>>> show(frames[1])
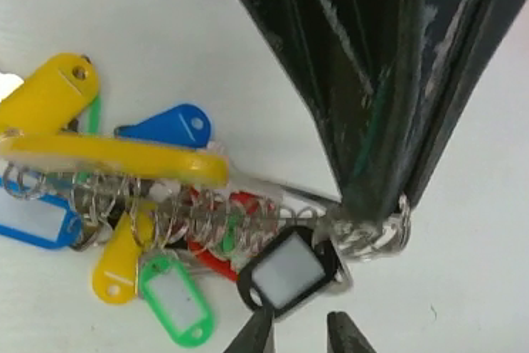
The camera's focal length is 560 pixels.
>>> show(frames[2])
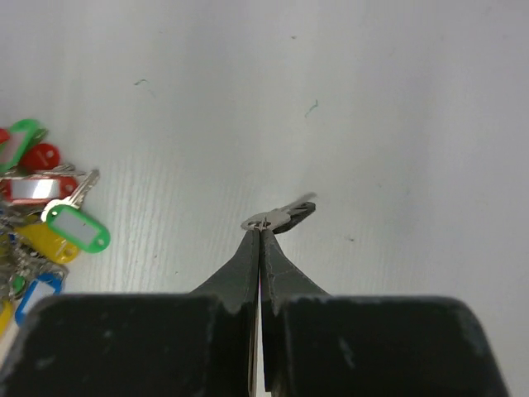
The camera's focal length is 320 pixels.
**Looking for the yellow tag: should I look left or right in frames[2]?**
left

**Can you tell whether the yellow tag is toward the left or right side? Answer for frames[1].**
left

